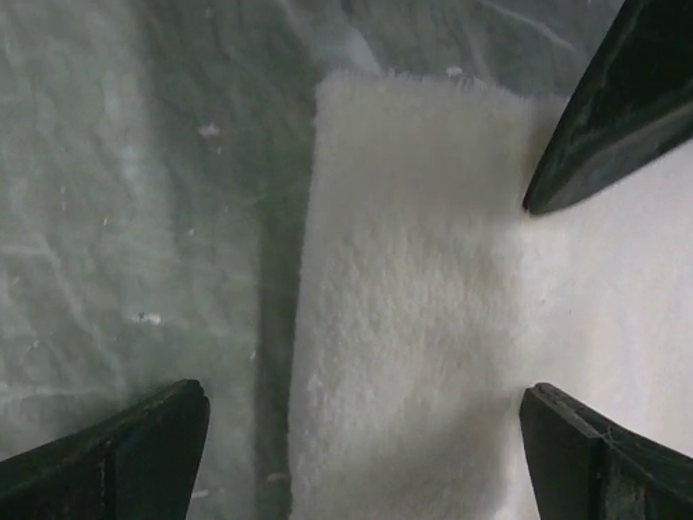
**Question:** I'm aiming for the towel at x=670, y=298: left or right from here?
A. left B. right
**Answer:** B

**Question:** How far is the towel at x=670, y=298 in front of your fingers, counting only the gripper's forward direction?
A. 2.6 cm B. 5.2 cm
**Answer:** B

